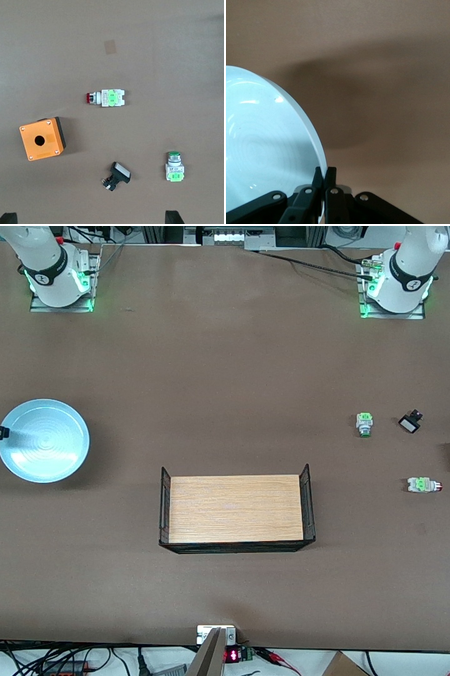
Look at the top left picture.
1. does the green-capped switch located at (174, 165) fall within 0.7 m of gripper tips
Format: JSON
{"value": true}
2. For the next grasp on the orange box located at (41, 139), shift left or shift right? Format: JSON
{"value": "left"}
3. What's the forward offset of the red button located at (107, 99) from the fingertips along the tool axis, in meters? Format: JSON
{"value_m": 0.382}
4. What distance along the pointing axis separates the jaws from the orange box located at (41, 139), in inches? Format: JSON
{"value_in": 14.4}
